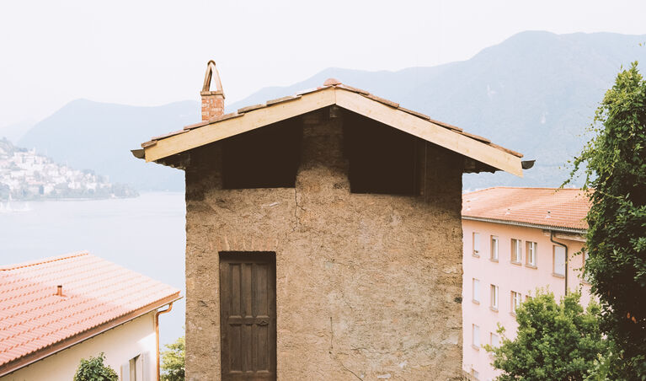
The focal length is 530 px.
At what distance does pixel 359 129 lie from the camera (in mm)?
6680

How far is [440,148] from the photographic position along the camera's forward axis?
6531 millimetres

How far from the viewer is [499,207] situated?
2867 centimetres

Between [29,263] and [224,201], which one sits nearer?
[224,201]

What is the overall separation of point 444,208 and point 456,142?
0.89m

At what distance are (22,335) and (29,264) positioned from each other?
4.70 metres

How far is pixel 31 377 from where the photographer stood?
345 inches

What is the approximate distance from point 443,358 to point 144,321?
9.09m

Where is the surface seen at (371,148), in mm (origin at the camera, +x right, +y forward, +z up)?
(622, 6809, 531)

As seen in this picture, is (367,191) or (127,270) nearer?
(367,191)

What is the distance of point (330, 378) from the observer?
634 centimetres

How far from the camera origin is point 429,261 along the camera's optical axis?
255 inches

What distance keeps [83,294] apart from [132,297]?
1.24 metres

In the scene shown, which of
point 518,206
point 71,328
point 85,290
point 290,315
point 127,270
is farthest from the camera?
point 518,206

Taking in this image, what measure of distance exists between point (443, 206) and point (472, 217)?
23138 millimetres

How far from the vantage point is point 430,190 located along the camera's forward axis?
6508 millimetres

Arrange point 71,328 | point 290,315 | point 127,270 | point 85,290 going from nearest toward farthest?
1. point 290,315
2. point 71,328
3. point 85,290
4. point 127,270

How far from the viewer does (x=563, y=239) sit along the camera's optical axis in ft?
70.4

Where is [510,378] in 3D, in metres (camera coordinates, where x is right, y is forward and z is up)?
(5.76, 16.41, -5.77)

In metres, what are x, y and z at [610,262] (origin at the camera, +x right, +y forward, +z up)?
(3.93, 7.32, -0.99)

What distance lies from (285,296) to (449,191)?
2.35m

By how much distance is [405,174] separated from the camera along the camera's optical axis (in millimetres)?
6832

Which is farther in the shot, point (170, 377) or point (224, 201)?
point (170, 377)
